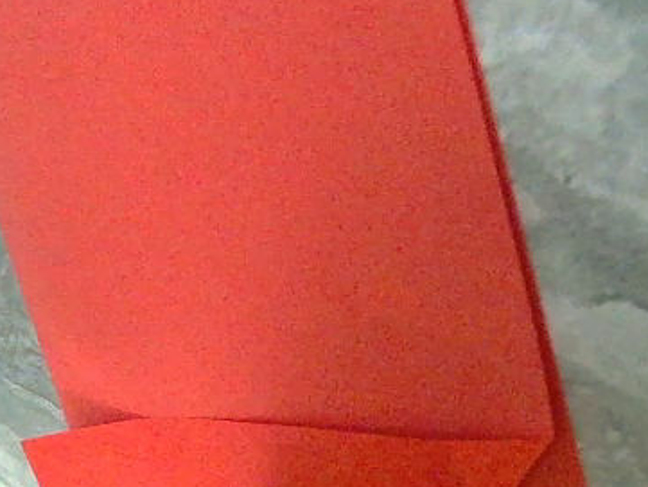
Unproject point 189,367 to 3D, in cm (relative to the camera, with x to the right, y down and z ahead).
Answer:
(-1.8, 1.7, 9.4)

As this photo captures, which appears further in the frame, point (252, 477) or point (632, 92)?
point (252, 477)

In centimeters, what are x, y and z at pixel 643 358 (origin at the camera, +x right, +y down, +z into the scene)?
(2.3, 0.8, 5.3)

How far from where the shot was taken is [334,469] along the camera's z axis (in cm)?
7.8

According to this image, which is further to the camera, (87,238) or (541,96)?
(87,238)

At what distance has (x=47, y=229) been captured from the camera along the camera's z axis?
113 mm

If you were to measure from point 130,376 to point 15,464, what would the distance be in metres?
0.076

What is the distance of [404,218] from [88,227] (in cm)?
5.8

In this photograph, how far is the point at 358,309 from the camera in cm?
7.0

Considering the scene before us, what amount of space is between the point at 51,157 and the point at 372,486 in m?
0.069

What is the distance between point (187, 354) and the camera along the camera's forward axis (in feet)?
0.307

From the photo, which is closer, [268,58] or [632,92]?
[632,92]

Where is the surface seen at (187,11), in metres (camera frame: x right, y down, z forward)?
(-0.015, -0.025, 0.076)

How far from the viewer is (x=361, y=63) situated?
0.208 feet

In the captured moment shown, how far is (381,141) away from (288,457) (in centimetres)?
4.1

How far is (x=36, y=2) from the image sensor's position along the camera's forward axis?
0.097m

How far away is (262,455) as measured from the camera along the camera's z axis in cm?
8.6

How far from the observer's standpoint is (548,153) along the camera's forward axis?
54mm

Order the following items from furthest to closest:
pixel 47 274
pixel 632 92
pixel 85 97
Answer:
pixel 47 274 → pixel 85 97 → pixel 632 92

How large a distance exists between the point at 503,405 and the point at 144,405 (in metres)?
0.063

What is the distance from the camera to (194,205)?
84mm

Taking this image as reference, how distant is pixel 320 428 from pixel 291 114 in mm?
35

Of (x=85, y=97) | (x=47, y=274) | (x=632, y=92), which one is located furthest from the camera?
(x=47, y=274)
